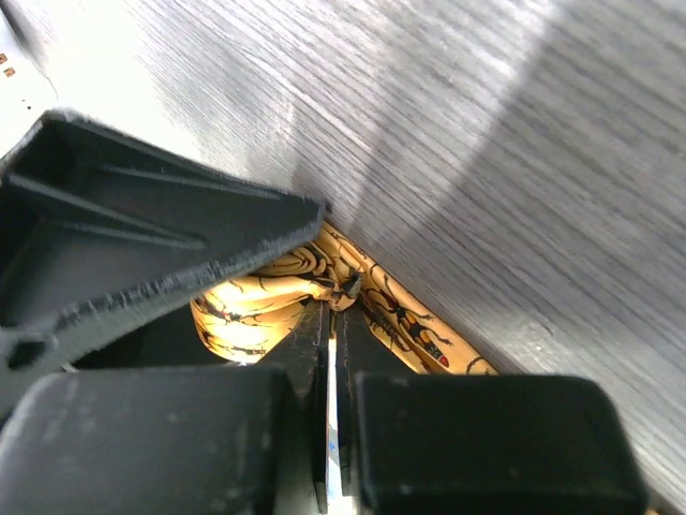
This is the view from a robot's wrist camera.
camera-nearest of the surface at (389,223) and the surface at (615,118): The surface at (615,118)
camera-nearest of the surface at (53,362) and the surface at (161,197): The surface at (53,362)
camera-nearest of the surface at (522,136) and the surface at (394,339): The surface at (522,136)
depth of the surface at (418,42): 7.5cm
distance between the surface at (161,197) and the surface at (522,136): 9.9cm
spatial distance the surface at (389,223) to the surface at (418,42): 4.9cm
